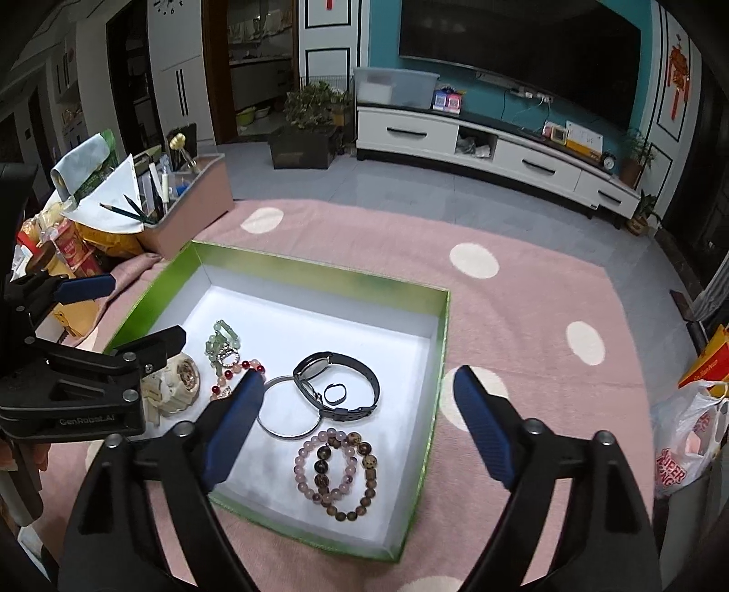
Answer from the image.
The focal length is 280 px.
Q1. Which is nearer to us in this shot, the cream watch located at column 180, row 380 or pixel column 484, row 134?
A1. The cream watch located at column 180, row 380

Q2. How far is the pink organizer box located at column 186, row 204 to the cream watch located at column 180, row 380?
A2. Around 28.1 centimetres

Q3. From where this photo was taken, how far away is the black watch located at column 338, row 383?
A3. Around 24.4 centimetres

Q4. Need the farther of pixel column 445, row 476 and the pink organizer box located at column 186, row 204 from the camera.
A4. The pink organizer box located at column 186, row 204

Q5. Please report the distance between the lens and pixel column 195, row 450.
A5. Around 6.1 centimetres

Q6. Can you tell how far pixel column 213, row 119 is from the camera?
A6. Around 191.5 centimetres

